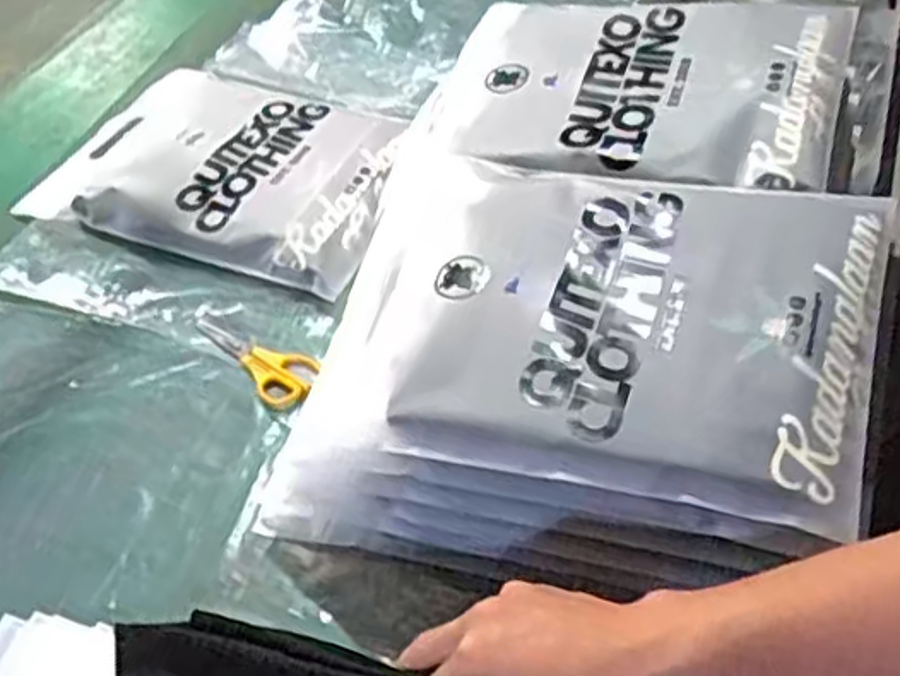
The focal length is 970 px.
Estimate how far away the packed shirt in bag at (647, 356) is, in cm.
60.8
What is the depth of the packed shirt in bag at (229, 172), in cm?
92.1
